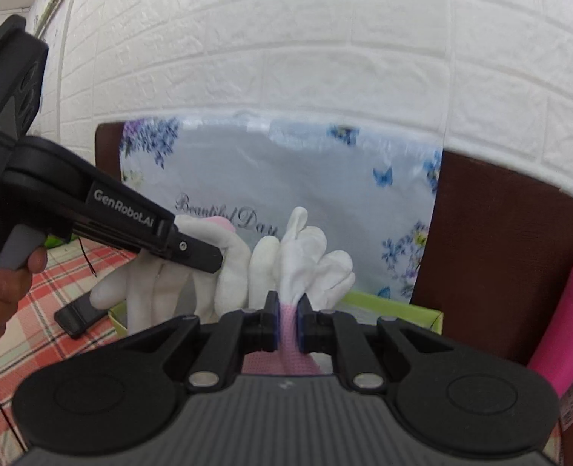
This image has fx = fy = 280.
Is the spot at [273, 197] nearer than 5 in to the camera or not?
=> No.
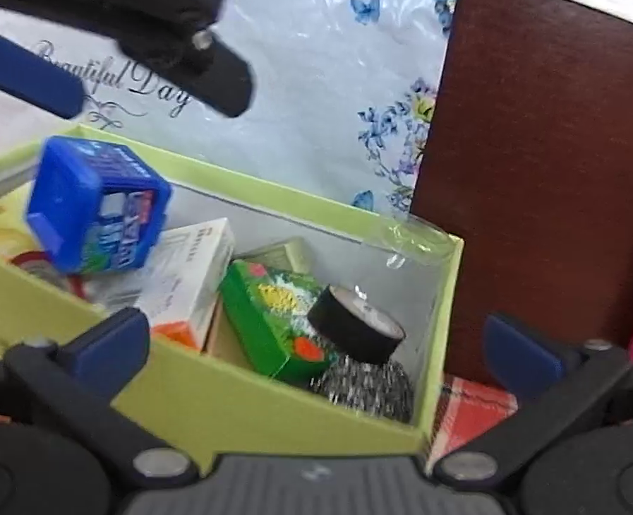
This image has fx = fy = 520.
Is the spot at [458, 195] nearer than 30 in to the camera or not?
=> Yes.
